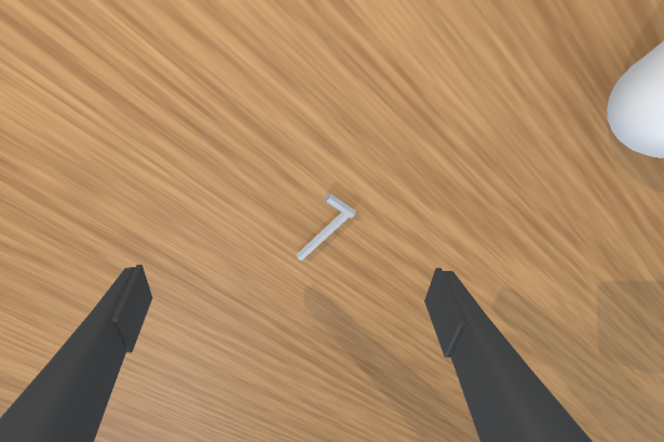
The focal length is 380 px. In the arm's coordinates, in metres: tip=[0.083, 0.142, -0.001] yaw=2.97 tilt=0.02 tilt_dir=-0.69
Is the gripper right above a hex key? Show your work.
Hex key: at (330, 227)
Where the gripper would land: (290, 187)
Error right in the image ~ 0.019 m
Error up in the image ~ -0.019 m
Image right, in the arm's axes = (cos(yaw), sin(yaw)) = (cos(2.97), sin(2.97)) = (-0.985, 0.171)
Image up, in the arm's axes = (-sin(yaw), cos(yaw)) = (-0.171, -0.985)
Move = error right * image right + error up * image up = 0.019 * (-0.985, 0.171) + (-0.019) * (-0.171, -0.985) = (-0.015, 0.022) m
New position = tip + move = (0.083, 0.142) + (-0.015, 0.022) = (0.068, 0.164) m
Length of the move = sqrt((-0.015)**2 + 0.022**2) = 0.027 m
Lined up (within 0.02 m)? 0.027 >= 0.02, so no
